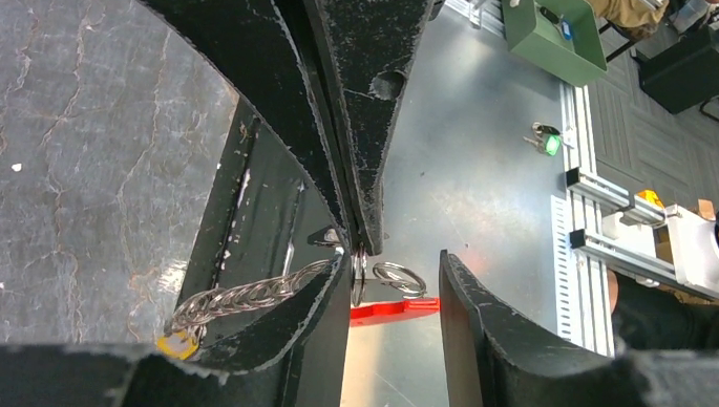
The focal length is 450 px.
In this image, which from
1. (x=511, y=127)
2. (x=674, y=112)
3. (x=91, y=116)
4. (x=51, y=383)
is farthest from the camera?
(x=674, y=112)

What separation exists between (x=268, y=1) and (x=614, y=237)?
0.816 meters

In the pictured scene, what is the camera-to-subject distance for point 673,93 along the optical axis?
276.1 cm

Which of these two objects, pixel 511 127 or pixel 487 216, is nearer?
pixel 487 216

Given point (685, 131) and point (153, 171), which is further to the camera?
point (685, 131)

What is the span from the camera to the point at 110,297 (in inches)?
15.77

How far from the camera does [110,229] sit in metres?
0.418

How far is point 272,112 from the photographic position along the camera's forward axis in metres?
0.107

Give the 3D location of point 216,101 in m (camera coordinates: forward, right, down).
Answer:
(0.503, -0.153, -0.111)

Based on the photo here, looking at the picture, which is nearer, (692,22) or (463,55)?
(463,55)

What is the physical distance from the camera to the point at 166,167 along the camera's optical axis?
456 millimetres

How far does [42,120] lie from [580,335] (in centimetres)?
70.0

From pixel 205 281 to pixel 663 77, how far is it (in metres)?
3.169

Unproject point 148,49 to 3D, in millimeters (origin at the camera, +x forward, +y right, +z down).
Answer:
(487, -217, -159)

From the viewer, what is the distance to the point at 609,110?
247.3 centimetres

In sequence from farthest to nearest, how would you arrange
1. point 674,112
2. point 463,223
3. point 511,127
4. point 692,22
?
point 692,22 > point 674,112 > point 511,127 > point 463,223

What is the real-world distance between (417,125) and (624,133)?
234.8cm

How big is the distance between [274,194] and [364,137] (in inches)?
15.45

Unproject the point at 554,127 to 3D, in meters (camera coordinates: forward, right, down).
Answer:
(0.781, 0.349, -0.136)

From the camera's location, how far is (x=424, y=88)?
0.658 meters

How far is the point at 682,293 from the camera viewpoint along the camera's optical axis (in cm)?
86.7

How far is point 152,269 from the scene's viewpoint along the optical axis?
1.386 ft
